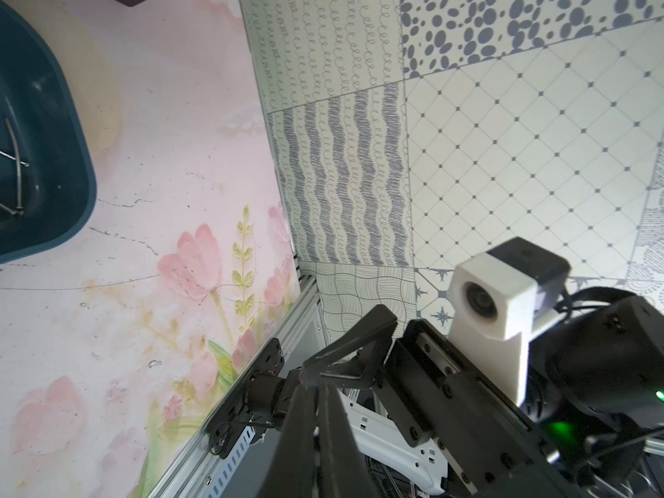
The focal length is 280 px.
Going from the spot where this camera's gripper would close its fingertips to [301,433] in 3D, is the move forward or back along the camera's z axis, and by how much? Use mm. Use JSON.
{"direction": "back", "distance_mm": 24}

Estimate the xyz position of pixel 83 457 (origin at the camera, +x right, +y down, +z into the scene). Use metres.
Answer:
(-0.257, 0.202, 0.276)

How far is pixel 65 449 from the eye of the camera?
10.31 inches

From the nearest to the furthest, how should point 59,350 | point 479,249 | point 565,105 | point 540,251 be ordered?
point 540,251 < point 59,350 < point 565,105 < point 479,249

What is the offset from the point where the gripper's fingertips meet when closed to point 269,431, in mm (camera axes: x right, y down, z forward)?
(-125, 306, 483)

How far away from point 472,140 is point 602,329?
0.393m

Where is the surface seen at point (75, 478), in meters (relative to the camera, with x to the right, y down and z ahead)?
(-0.260, 0.217, 0.270)

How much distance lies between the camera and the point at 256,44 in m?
0.564

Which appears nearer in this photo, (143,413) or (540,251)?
(540,251)

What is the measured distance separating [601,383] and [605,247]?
17.12 inches

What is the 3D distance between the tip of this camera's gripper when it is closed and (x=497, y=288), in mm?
98

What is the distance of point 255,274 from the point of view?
1.734 ft

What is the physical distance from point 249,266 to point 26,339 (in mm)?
306

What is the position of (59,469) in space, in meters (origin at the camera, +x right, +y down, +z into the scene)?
(-0.264, 0.201, 0.258)

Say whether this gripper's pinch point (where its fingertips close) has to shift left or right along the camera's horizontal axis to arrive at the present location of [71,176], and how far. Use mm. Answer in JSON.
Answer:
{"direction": "left", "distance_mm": 216}

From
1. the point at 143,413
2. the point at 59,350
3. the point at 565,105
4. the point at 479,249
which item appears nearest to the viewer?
the point at 59,350

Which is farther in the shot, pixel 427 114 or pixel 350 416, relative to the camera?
pixel 427 114

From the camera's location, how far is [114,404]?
30.2 cm

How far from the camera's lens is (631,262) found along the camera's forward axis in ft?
1.619

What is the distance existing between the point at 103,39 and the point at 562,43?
1.928 ft

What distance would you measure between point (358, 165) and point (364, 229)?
13.8 centimetres

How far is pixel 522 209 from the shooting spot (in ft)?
1.698

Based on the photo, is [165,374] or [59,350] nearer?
[59,350]

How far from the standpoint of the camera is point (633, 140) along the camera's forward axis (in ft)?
1.403

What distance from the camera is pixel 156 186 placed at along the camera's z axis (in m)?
0.340

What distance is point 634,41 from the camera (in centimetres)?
38.7

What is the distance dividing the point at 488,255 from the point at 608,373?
0.109 meters
